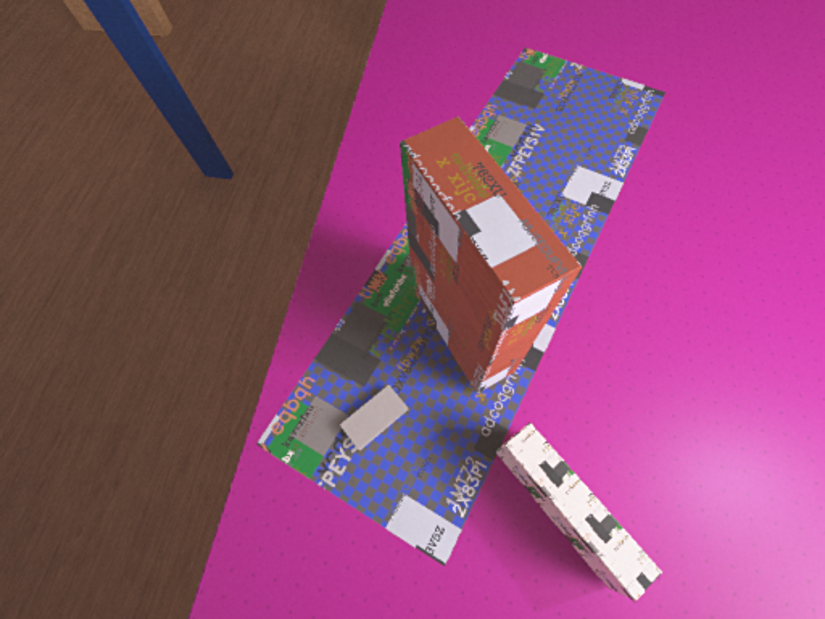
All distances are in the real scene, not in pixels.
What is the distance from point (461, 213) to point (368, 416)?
26 cm.
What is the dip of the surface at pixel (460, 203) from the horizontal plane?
0°.
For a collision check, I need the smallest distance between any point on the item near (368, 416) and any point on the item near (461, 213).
7 cm.
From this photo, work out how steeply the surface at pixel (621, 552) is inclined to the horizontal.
0°.
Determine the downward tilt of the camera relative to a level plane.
66°.
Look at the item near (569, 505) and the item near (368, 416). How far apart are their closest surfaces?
10 cm.
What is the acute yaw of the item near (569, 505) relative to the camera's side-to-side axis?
52°.
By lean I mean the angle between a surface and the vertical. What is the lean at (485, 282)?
0°.
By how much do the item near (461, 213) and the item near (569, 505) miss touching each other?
5 cm.
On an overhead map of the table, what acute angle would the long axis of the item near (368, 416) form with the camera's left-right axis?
40°.
